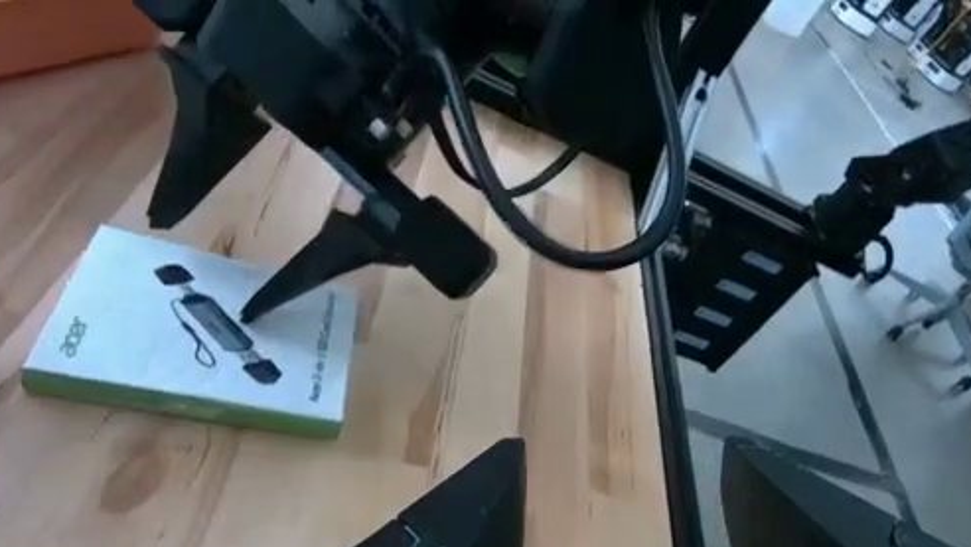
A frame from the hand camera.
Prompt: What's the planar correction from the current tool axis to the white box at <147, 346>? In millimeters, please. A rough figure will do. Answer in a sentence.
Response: To line the gripper up with the white box at <147, 346> in its own frame, it should move 194 millimetres left and 31 millimetres down.

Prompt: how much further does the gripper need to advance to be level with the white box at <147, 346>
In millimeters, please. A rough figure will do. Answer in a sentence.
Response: Measured along the approach axis, the fingertips are short of the white box at <147, 346> by 158 millimetres.

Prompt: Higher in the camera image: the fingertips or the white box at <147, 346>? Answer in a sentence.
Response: The white box at <147, 346> is higher in the camera image.

